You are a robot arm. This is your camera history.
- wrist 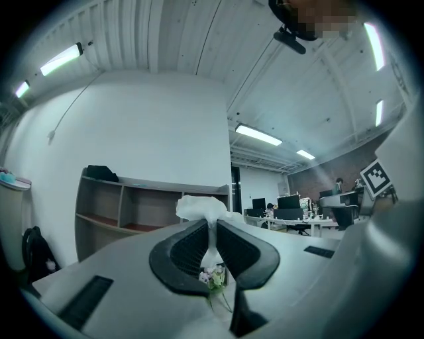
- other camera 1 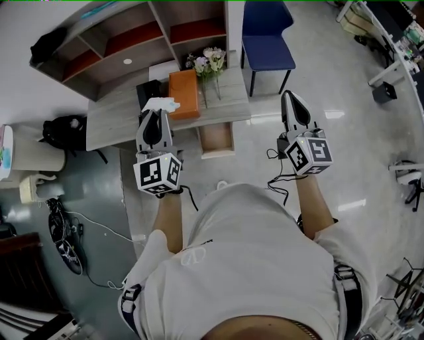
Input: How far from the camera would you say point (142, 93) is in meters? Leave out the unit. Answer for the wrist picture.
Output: 0.72
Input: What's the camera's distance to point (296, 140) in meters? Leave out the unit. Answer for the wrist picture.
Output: 2.36
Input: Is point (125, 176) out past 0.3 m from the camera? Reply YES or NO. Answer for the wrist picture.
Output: YES.
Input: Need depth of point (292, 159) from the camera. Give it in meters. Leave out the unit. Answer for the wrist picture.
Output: 3.50
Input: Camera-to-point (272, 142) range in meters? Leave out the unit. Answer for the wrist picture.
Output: 1.91
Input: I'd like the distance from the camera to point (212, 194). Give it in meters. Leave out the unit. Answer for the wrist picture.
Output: 0.54
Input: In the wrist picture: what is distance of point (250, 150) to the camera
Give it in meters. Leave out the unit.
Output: 2.84
